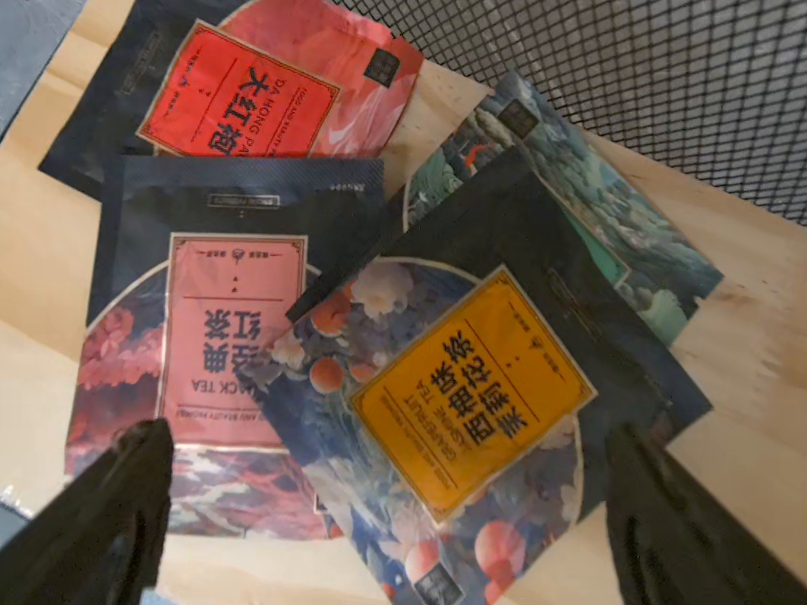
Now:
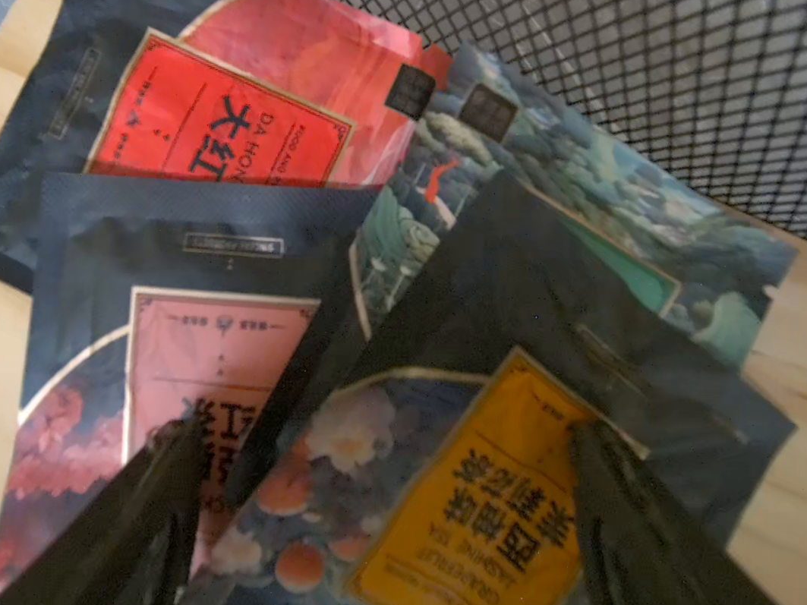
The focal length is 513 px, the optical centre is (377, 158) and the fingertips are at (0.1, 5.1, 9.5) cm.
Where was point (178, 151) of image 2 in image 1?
[215, 104]
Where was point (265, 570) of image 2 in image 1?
[303, 369]
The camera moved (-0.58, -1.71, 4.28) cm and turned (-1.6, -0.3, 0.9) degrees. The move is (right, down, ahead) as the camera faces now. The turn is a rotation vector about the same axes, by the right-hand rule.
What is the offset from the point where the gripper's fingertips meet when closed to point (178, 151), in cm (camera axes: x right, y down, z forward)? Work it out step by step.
Match in image 1: (215, 104)
Lens distortion: small, but non-square pixels can throw off triangulation
Estimated depth ≈ 10.5 cm
Right of the camera = (x − centre x) × depth / focal length = (178 − 377) × 10.5 / 513 = -4.1 cm
Down from the camera = (y − centre y) × depth / focal length = (151 − 158) × 10.5 / 513 = -0.1 cm
Offset = (right, down, depth) − fingertips = (-4.1, -0.1, 10.5) − (0.1, 5.1, 9.5) = (-4.2, -5.2, 1.0) cm
Between the fingers? no
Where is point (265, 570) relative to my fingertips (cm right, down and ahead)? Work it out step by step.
Match in image 1: (303, 369)
Lens distortion: small
Without the rotation = (303, 369) rotated by (1.6, 0.3, -0.9) degrees = (310, 353)
Parallax in y = 353 − 570 = -217 px
Pixels from centre = 353 − 158 = 195 px
Depth = (focal length × move down − pixels from centre × move ahead) / parallax = (513 × (-1.71) − 195 × 4.28) / (-217) = (-877.23 − 834.6) / (-217) = -1711.83 / (-217) = 7.9 cm
Right of the camera ≈ -1.7 cm
Down from the camera ≈ 5.9 cm
Offset = (right, down, depth) − fingertips = (-1.7, 5.9, 7.9) − (0.1, 5.1, 9.5) = (-1.8, 0.8, -1.6) cm
Between the fingers? yes
